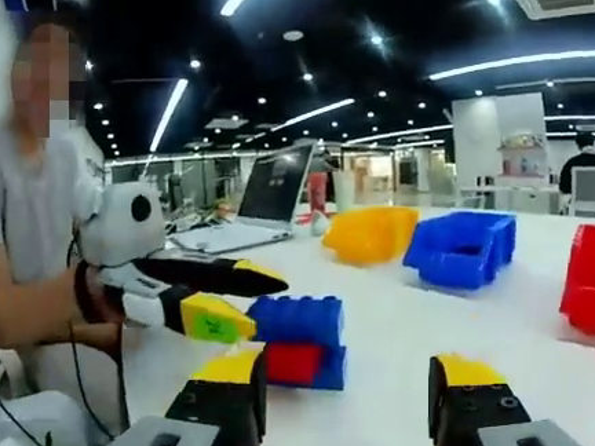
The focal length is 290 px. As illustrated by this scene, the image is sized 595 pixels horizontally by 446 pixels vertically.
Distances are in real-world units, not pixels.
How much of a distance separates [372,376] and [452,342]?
0.082 m

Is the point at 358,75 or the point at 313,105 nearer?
the point at 358,75

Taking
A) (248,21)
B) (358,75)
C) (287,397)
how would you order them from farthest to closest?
(358,75) > (248,21) > (287,397)

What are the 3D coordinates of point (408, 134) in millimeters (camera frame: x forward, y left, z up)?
(4728, -1935, 1601)

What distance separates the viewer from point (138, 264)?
222 mm

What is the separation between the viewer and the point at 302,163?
0.759 meters

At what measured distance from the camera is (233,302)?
355mm

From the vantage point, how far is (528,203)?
91.76 inches

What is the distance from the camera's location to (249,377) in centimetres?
8.5

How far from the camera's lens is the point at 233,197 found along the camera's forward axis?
1.295 meters

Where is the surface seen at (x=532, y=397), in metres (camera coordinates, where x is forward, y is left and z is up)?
(0.116, -0.145, -0.117)

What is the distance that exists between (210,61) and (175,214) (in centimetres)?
317.7

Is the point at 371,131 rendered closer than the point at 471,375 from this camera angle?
No

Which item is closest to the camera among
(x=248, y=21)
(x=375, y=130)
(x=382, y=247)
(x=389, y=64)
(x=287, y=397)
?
(x=287, y=397)

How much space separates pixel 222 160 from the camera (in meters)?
5.339

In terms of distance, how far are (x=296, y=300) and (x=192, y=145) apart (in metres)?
5.991

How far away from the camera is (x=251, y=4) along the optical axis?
232.3 centimetres

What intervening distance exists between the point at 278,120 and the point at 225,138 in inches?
45.73

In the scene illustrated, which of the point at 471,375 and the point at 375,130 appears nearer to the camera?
the point at 471,375

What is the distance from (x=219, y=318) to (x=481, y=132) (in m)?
5.341

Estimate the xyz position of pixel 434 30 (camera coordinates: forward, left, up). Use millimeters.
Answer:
(2570, -1498, 2281)

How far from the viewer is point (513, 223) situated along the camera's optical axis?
339 mm

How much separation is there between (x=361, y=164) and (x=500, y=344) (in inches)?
191.14
